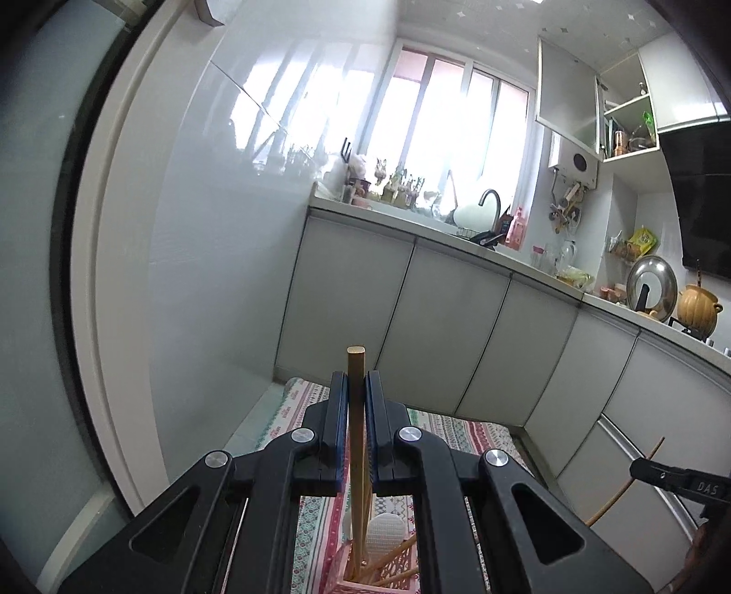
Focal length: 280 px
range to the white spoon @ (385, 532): 22 cm
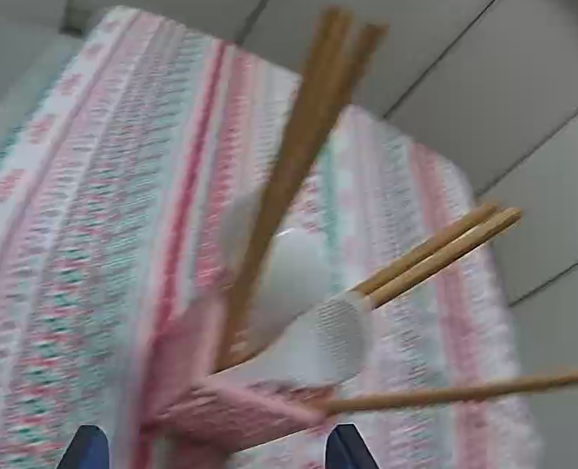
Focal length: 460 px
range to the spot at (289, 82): 60 cm
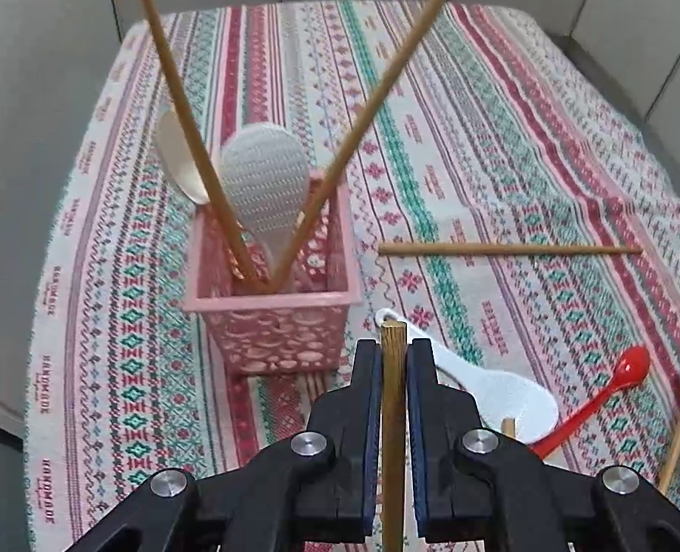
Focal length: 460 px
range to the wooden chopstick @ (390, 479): 12 cm
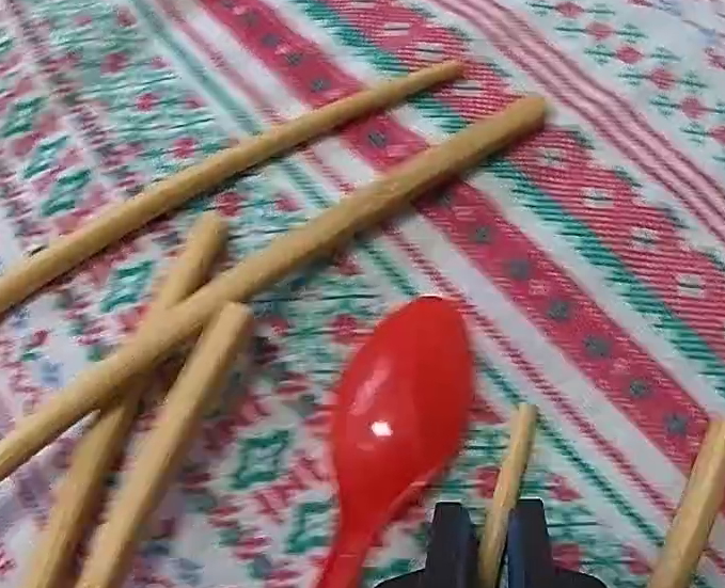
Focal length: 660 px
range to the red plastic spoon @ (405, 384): 13 cm
